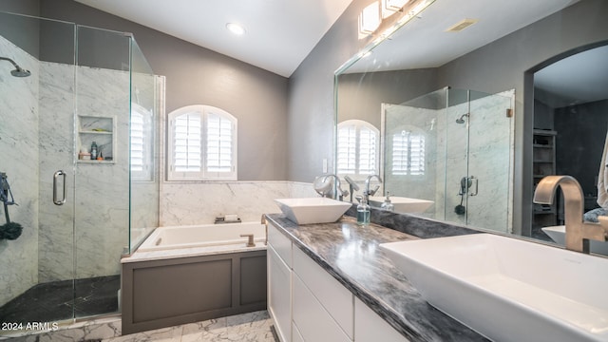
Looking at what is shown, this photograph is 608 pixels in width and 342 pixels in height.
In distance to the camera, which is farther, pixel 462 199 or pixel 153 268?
pixel 153 268

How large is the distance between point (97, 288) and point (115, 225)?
0.51m

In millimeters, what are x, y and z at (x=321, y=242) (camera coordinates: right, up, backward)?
(78, -320, -1135)

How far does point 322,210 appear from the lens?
157 cm

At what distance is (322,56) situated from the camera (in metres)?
2.48

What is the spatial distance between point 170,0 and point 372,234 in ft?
9.14

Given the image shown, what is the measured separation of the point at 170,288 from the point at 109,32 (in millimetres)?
2311

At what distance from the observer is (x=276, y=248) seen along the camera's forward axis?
65.1 inches

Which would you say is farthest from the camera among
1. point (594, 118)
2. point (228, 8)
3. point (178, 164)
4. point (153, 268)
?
point (178, 164)

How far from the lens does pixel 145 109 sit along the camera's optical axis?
8.46 feet

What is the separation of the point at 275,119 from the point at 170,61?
1442mm

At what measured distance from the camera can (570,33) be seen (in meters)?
0.74

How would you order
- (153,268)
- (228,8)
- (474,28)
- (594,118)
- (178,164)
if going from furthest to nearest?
(178,164) → (228,8) → (153,268) → (474,28) → (594,118)

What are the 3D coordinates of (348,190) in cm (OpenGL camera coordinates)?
(35, -15, -200)

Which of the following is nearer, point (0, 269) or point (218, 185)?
point (0, 269)

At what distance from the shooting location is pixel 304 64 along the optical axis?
2971 millimetres

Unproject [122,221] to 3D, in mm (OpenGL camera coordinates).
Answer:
(-1578, -441, -2209)

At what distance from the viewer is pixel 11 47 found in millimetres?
2129

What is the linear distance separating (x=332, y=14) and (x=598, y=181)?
2.06 m

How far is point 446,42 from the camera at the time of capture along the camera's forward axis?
1179 millimetres

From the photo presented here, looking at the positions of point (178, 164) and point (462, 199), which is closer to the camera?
point (462, 199)

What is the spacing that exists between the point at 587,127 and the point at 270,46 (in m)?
2.75

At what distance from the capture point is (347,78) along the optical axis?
2.05 meters
